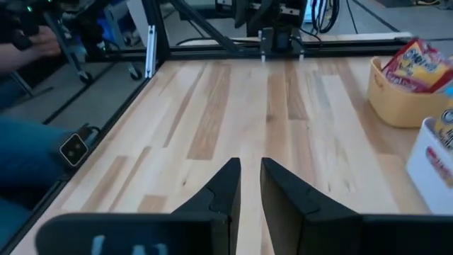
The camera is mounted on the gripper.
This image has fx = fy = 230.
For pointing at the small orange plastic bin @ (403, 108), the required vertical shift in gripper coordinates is down.
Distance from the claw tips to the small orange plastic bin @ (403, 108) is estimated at 0.392 meters.
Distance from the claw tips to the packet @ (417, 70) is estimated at 0.391 meters.
